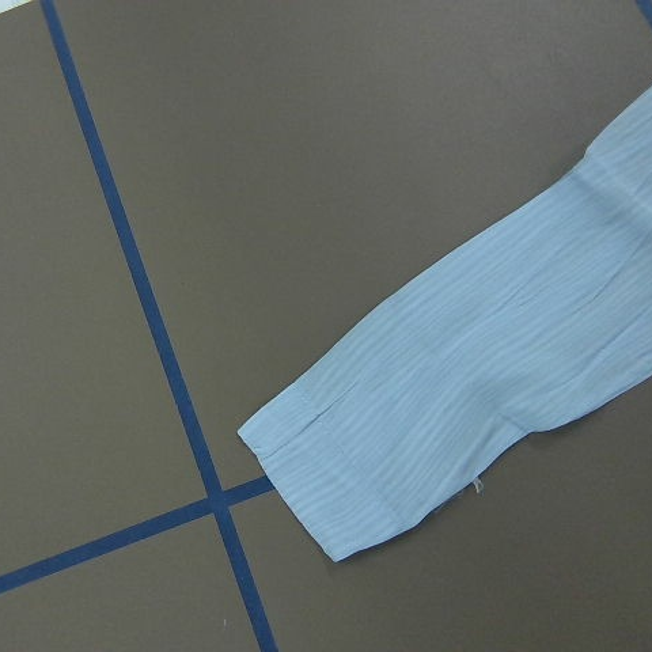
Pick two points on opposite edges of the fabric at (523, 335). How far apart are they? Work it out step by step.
Physical size ≈ 12.8 cm
Edge pixels: (455, 250), (586, 412)
Size in the image = √((586 - 455)² + (412 - 250)²) = 208 px
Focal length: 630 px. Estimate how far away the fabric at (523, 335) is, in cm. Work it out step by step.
Depth = focal length × physical size / size in the image = 630 × 12.8 / 208 = 38.8 cm
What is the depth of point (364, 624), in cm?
37.5
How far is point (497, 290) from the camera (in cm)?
40.7
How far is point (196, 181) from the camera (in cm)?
44.1
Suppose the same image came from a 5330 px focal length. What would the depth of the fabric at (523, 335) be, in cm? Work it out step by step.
Depth = focal length × physical size / size in the image = 5330 × 12.8 / 208 = 328.0 cm
